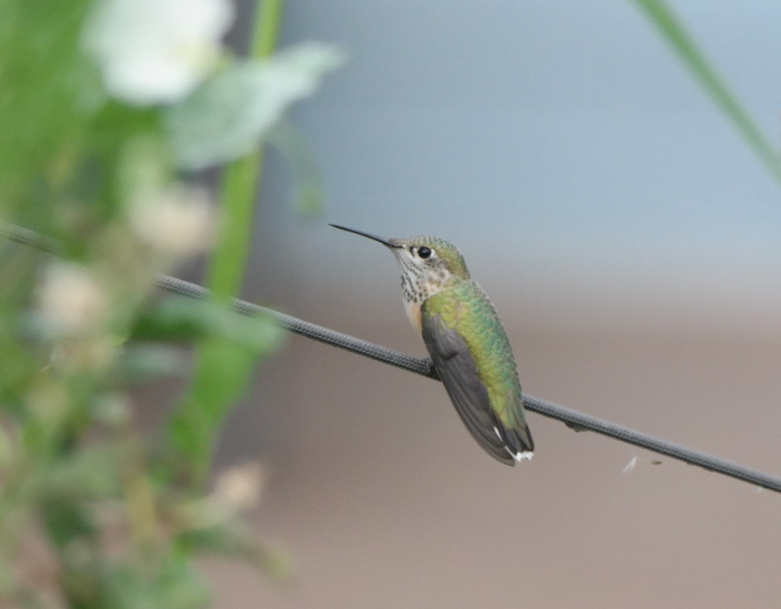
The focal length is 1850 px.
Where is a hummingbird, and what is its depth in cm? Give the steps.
Pixel: (464, 343)
Edges: (410, 238), (520, 460)
Apparent size = sqrt((520 - 410)^2 + (460 - 238)^2) = 248 px
Real size: about 6.0 cm
Distance from the camera = focal length * real size / apparent size = 1850 * 6.0 / 248 = 44.8 cm
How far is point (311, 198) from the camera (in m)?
0.199
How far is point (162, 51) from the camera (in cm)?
19.4
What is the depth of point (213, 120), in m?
0.194
